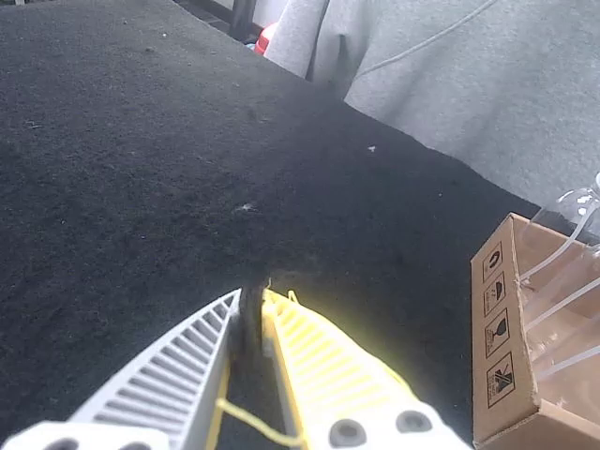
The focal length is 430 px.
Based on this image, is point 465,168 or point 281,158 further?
point 465,168

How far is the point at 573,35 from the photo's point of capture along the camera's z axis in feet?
1.69

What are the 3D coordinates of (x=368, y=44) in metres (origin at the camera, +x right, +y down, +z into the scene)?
(0.118, -0.264, 0.636)

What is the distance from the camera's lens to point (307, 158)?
33.7 centimetres

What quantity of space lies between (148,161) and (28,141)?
7.1cm

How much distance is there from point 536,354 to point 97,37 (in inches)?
16.32

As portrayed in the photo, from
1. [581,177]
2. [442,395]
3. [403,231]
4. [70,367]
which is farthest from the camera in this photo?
[581,177]

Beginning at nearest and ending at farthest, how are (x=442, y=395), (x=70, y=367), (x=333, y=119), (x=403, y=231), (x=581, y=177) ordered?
1. (x=70, y=367)
2. (x=442, y=395)
3. (x=403, y=231)
4. (x=333, y=119)
5. (x=581, y=177)

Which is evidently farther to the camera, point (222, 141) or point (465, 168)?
point (465, 168)

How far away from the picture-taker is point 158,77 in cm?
35.3

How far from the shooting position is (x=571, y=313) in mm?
309

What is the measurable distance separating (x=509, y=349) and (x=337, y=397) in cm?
17.1

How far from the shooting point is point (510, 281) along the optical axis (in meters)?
0.26

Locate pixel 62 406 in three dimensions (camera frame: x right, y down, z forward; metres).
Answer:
(-0.092, 0.075, 0.174)

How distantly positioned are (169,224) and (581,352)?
0.928ft

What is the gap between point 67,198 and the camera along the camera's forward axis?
9.59 inches

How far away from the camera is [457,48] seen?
56.8 cm

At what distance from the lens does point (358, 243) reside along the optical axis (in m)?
0.29

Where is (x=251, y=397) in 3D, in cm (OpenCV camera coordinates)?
(-1.7, 7.8, 19.0)

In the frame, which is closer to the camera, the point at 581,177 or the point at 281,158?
the point at 281,158

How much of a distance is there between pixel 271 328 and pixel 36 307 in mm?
134

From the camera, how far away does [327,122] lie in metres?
0.38

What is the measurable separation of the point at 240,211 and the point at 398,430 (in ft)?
0.69
